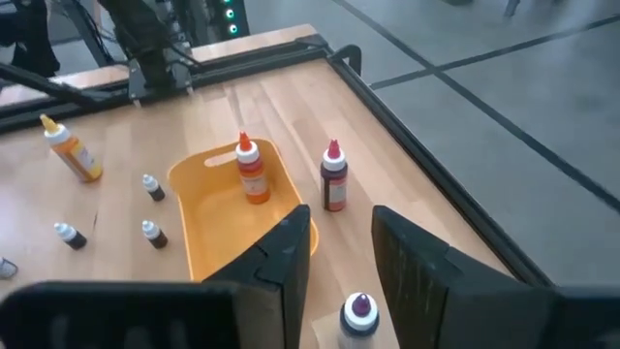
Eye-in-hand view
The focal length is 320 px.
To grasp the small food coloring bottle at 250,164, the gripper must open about 30 millimetres.
